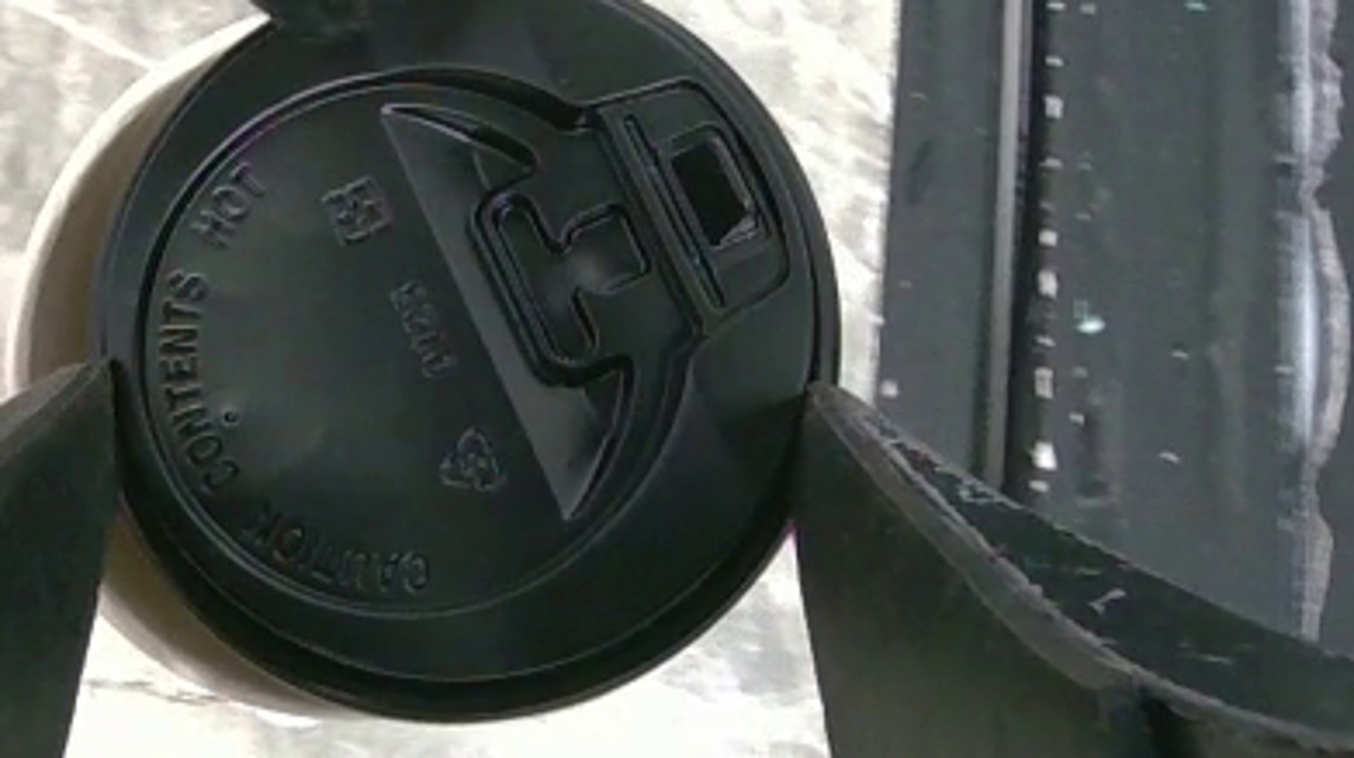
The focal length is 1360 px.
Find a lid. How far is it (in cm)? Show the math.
Position in the image: (469, 282)
Edges: (124, 407), (829, 275)
Size in pixels = √((829 − 124)² + (407 − 275)²) = 717 px
Real size ≈ 7.7 cm
Depth = focal length × real size / size in pixels = 1360 × 7.7 / 717 = 14.6 cm
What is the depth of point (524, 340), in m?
0.148
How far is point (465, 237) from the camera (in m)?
0.151
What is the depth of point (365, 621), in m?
0.142
